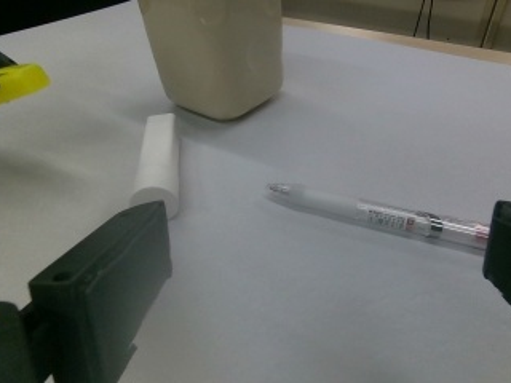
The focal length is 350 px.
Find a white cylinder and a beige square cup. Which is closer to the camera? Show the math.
White cylinder: at (155, 160), depth ~ 19.5 cm
Beige square cup: at (214, 48), depth ~ 22.6 cm
Compare the depths: 19.5 < 22.6
Closer to the camera: white cylinder
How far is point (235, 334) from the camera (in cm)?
14.0
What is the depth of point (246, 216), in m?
0.191
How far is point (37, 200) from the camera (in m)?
0.206
